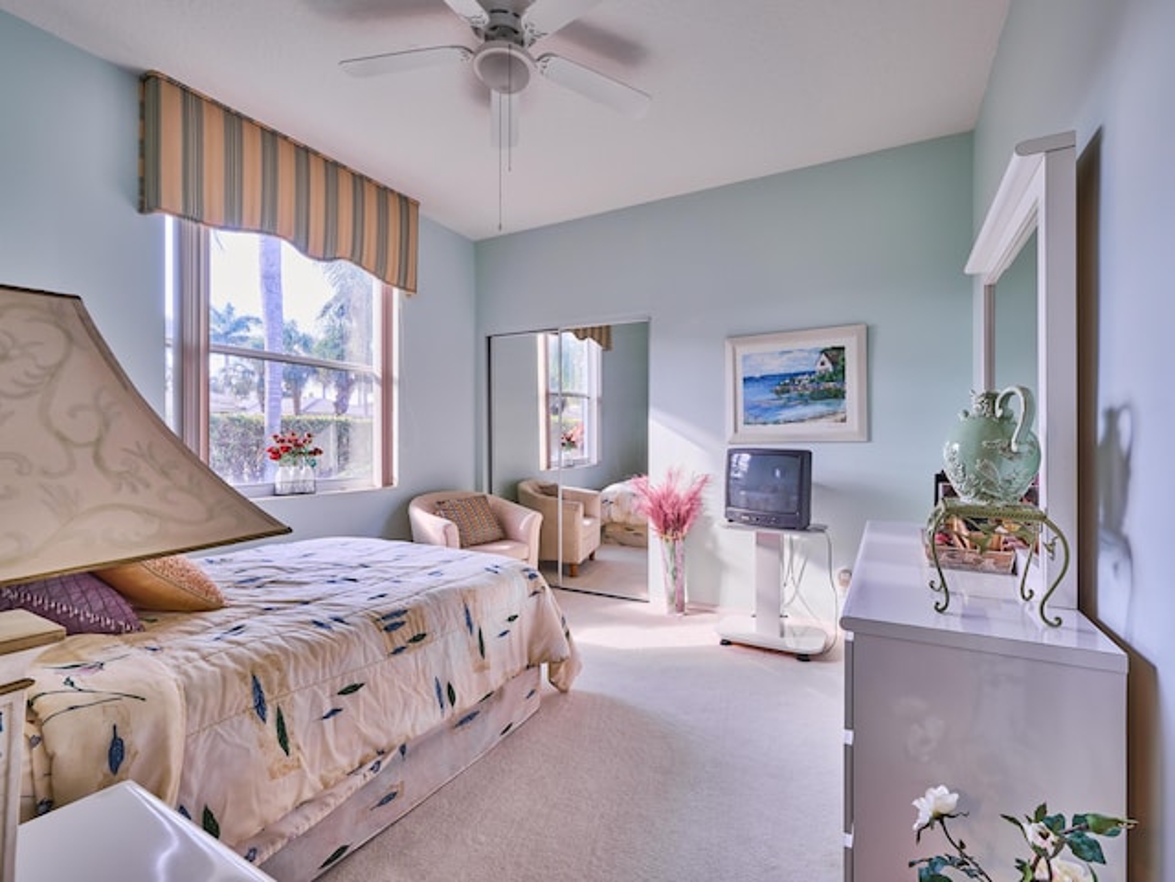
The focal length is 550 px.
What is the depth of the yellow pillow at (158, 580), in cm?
154.9
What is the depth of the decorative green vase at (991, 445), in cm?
123.3
